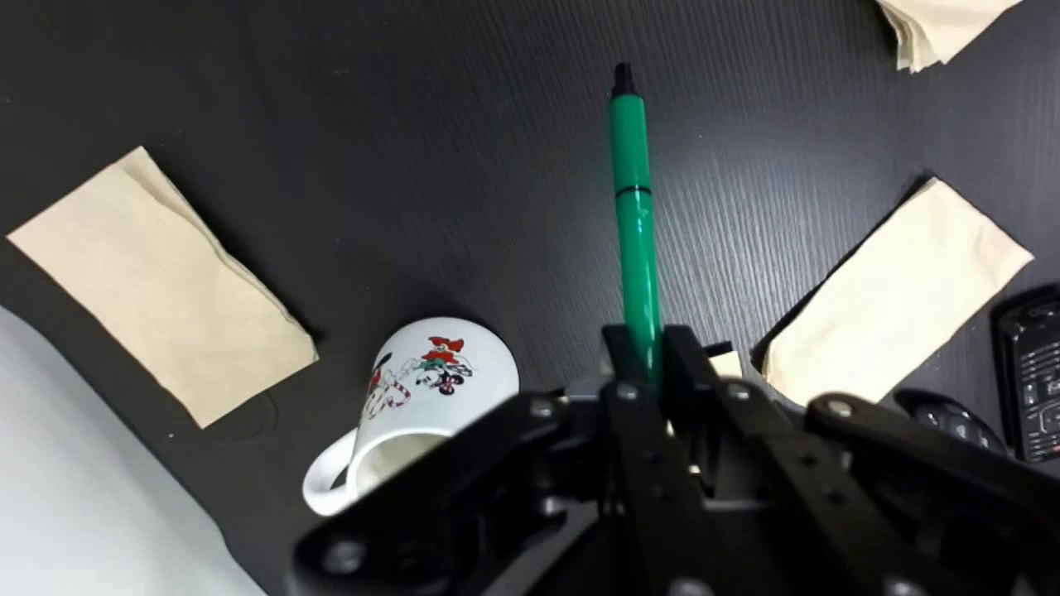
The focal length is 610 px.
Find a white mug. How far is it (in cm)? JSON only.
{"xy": [443, 371], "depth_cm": 36.0}
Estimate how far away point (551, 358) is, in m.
0.434
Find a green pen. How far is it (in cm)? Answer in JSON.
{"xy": [627, 104], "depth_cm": 18.3}
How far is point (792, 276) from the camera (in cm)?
40.7
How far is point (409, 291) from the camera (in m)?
0.402
